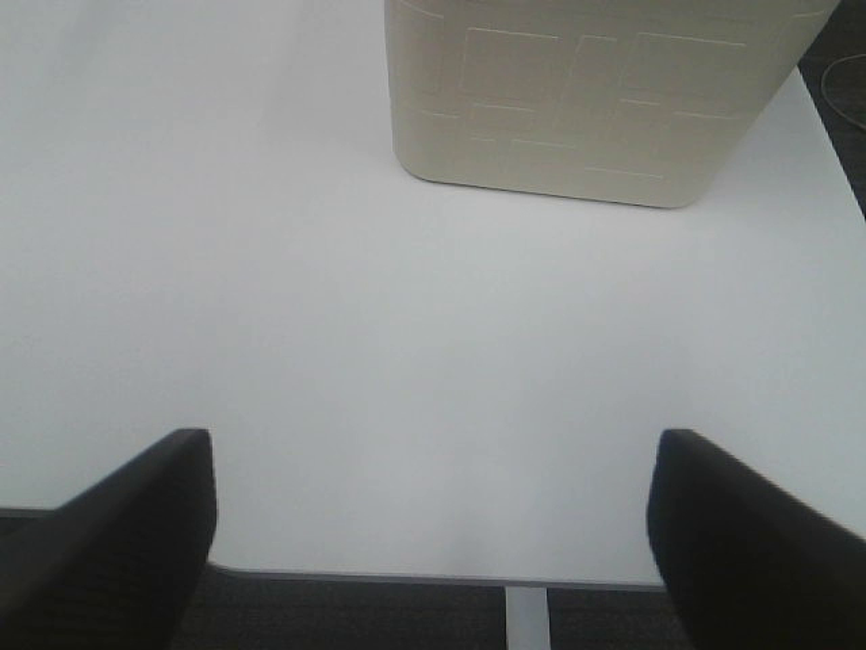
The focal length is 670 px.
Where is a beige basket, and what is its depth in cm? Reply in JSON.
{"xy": [594, 95], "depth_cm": 38.1}
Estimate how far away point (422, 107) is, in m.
0.408
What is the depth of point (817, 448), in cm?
36.6
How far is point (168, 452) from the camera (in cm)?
10.3
